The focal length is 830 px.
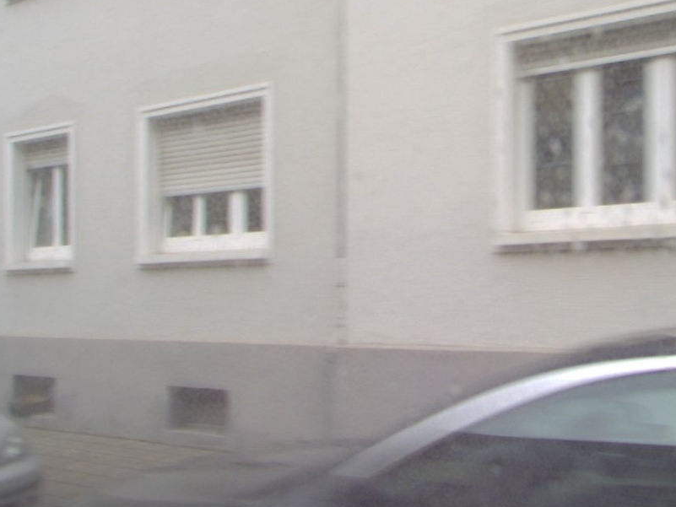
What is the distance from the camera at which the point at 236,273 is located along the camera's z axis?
8031mm

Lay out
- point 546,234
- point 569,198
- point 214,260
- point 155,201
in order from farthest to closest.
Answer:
point 569,198
point 155,201
point 214,260
point 546,234

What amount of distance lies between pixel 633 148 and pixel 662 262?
21.1m

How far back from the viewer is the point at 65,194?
33.3 feet

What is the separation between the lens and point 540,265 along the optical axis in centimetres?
589

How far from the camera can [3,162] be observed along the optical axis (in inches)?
415

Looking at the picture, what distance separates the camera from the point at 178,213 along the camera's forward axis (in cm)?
921

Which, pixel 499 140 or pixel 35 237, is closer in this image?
pixel 499 140

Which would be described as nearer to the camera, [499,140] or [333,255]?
[499,140]

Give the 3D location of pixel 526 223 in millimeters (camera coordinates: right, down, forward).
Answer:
(1431, -214, 6189)

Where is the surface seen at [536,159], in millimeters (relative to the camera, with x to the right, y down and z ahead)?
(1508, -684, 6195)

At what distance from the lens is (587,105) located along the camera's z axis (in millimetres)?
5948

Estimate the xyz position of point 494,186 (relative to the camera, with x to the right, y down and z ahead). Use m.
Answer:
(1.18, -0.48, 6.16)

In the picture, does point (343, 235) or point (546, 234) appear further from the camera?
point (343, 235)

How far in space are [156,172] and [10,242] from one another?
2.52m

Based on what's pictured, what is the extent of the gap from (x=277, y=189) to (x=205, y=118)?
138cm

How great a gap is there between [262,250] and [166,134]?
1.77m

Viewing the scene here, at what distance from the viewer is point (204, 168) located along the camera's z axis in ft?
28.3

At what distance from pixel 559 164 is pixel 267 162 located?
20.6 metres

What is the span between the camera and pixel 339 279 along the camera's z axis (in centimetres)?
727

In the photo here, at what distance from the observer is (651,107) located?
18.2 ft

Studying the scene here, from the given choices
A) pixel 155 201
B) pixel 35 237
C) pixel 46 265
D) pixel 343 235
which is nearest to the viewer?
pixel 343 235

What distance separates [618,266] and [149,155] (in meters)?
5.27
